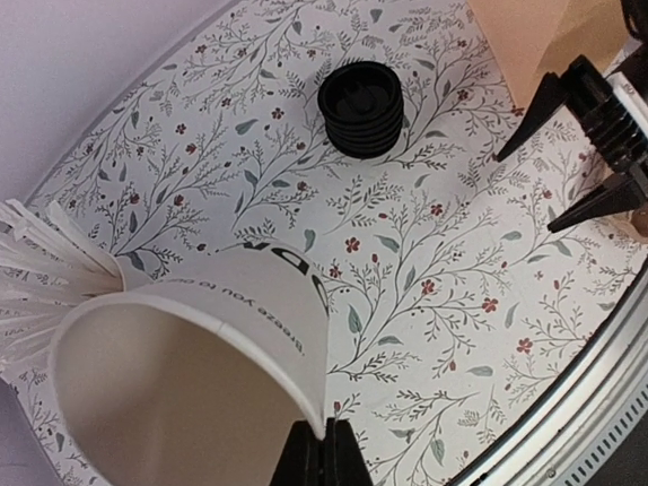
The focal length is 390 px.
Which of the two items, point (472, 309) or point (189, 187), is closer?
point (472, 309)

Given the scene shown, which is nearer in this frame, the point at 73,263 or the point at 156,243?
the point at 73,263

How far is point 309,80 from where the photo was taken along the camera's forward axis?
0.486 meters

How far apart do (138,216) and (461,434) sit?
486 mm

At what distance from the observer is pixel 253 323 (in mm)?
90

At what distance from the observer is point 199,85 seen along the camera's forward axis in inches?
20.21

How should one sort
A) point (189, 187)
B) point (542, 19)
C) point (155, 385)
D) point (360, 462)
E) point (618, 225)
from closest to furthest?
point (360, 462)
point (155, 385)
point (542, 19)
point (618, 225)
point (189, 187)

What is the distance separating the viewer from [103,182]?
50.5 centimetres

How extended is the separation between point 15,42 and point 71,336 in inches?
20.36

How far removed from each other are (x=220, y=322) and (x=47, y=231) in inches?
11.92

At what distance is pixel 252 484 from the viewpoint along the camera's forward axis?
0.362 feet

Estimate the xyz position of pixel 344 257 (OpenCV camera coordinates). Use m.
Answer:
(0.023, 0.016, 0.430)

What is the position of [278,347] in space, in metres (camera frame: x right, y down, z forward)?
(-0.011, 0.025, 0.089)

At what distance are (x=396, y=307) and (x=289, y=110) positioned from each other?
0.282 metres

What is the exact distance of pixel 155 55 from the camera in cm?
54.4

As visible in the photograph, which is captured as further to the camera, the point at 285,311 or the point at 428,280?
the point at 428,280

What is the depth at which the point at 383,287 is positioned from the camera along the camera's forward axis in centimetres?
41.7

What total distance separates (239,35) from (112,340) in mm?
544

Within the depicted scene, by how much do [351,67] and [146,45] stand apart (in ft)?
1.188

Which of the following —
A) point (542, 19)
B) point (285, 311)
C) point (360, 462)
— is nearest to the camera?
point (360, 462)

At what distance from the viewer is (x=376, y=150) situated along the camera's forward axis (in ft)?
1.364

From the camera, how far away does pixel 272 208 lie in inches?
17.88

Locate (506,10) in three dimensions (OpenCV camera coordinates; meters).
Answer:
(0.224, -0.283, 0.376)
